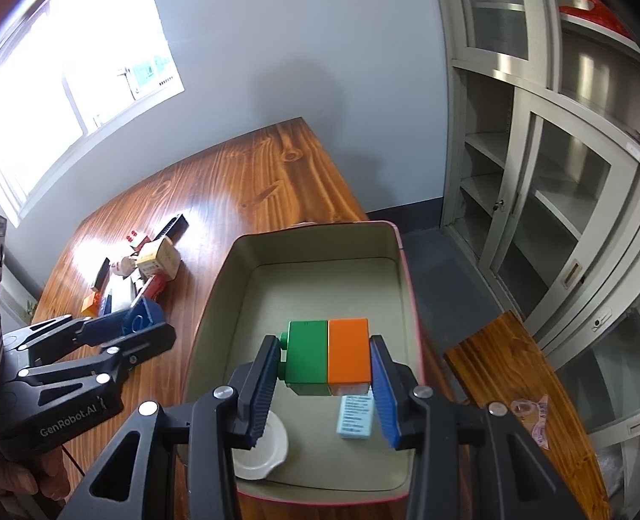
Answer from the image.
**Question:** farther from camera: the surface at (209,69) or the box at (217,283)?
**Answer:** the surface at (209,69)

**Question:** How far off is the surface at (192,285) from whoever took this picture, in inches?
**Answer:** 13.1 in

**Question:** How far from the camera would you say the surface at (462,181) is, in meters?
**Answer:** 1.087 m

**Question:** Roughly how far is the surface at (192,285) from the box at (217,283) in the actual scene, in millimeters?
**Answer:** 117 mm

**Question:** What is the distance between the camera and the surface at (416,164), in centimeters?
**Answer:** 103.9 cm

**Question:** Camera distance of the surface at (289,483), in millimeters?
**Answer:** 154 mm

